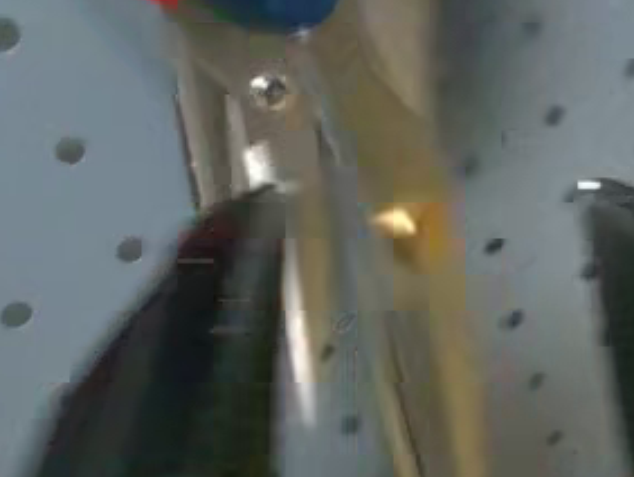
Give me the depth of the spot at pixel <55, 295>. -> 17.5 centimetres
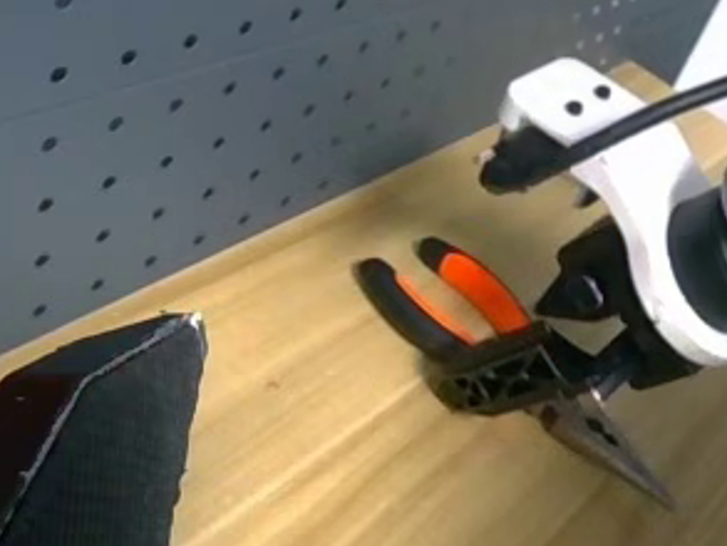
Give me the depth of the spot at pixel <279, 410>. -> 36.4 centimetres
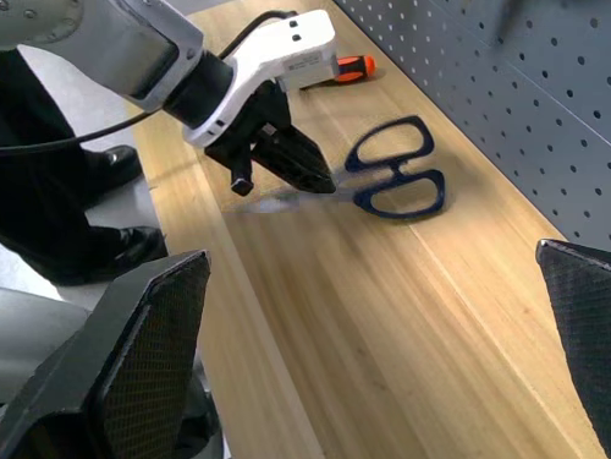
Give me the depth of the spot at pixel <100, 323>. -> 7.1 centimetres
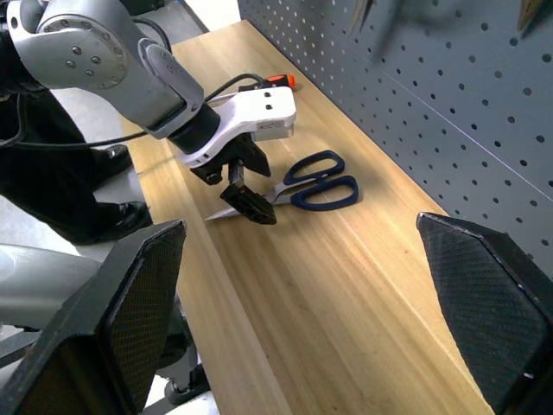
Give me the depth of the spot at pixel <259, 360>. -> 30.1 centimetres
